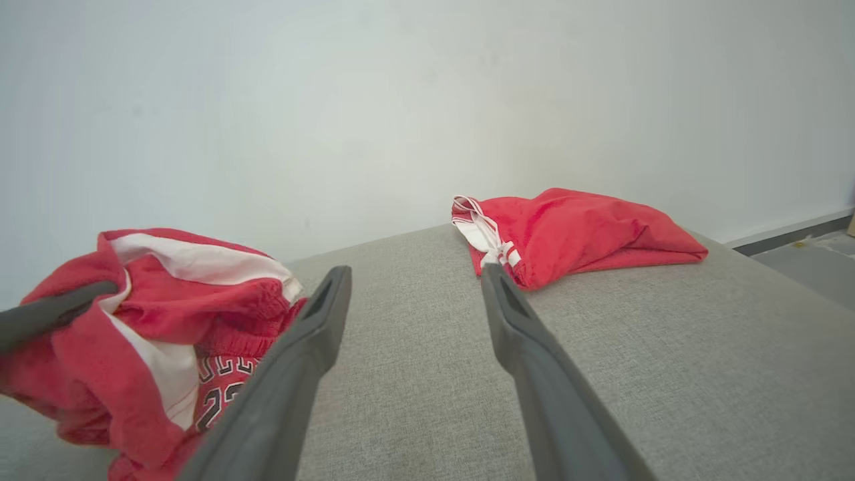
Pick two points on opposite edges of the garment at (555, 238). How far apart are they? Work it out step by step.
Actual size ≈ 19.6 cm
Edges: (469, 245), (680, 228)
Apparent size = √((680 − 469)² + (245 − 228)²) = 212 px
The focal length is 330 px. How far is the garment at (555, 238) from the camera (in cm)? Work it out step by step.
Depth = focal length × actual size ÷ apparent size = 330 × 19.6 ÷ 212 = 30.5 cm
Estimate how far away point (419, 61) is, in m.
0.504
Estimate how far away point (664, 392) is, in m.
0.188
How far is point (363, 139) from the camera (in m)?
0.543
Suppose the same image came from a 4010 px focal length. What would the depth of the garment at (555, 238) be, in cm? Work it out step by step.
Depth = focal length × actual size ÷ apparent size = 4010 × 19.6 ÷ 212 = 370.7 cm
